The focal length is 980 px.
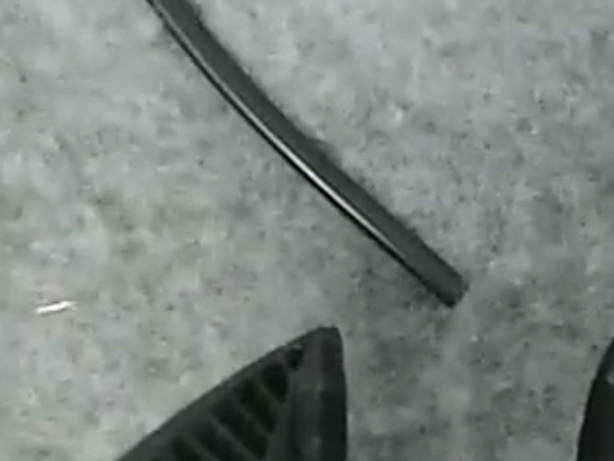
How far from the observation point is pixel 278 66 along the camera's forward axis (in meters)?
0.162

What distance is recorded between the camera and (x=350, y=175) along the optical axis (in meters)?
0.161

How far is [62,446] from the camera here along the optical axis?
160mm

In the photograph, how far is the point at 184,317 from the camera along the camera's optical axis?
0.161 meters

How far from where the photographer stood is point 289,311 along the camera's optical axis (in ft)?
0.526

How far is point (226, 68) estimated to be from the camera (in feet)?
0.520

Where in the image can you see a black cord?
(219,75)

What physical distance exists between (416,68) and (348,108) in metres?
0.013

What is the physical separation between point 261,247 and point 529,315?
0.045 m

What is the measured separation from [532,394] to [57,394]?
0.075 metres

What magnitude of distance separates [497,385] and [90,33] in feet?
0.284

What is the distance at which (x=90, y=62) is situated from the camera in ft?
0.535

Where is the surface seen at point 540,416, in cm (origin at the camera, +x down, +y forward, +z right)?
(3.0, 15.8, 3.8)

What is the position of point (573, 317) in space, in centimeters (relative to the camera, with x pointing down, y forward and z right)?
(1.5, 15.9, 4.4)

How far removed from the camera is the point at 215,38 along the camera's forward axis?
6.33 inches
